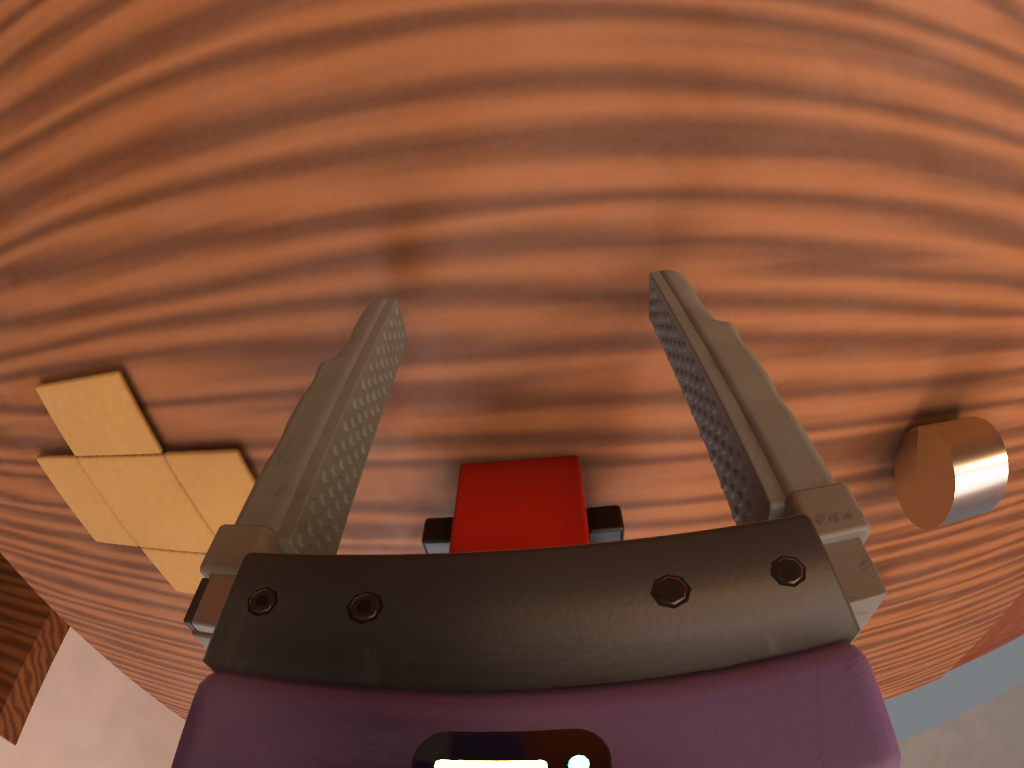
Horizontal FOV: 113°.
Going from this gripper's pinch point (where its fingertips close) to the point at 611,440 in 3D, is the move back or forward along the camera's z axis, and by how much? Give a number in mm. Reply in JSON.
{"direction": "forward", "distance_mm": 49}

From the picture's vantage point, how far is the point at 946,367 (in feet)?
0.626

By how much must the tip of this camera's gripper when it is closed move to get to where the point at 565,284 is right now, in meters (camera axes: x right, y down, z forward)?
(0.014, -0.009, 0.010)

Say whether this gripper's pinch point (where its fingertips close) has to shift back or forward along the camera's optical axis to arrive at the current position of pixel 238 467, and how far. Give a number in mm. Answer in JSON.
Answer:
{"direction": "forward", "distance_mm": 56}

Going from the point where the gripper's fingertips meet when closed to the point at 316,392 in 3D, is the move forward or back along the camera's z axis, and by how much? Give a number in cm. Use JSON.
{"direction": "back", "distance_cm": 4.6}

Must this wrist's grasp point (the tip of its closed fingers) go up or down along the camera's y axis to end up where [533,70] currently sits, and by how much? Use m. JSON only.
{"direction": "up", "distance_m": 0.069}

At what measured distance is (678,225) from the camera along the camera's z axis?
0.535 feet

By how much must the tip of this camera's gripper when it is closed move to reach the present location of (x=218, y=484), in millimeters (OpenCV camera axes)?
(-152, 76, 63)

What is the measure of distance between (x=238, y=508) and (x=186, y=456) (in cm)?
3.9

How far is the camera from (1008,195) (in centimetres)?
14.1

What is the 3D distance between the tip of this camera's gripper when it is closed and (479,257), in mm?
24

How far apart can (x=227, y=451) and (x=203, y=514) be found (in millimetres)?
60

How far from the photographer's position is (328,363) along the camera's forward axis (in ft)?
0.433

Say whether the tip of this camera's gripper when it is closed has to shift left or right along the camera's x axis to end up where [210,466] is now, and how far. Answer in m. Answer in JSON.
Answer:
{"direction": "left", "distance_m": 0.152}

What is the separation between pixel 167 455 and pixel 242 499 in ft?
0.151

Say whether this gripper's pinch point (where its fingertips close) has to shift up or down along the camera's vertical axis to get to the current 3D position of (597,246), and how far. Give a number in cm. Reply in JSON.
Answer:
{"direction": "up", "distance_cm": 2.1}

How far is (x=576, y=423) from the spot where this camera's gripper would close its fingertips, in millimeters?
65

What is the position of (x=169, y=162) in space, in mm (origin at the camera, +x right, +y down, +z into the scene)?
(-125, -81, 148)

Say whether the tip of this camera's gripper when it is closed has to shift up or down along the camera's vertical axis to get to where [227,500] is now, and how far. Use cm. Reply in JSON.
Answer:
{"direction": "down", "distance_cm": 8.6}

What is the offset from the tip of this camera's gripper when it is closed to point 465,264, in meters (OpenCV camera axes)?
(-0.020, -0.016, 0.007)
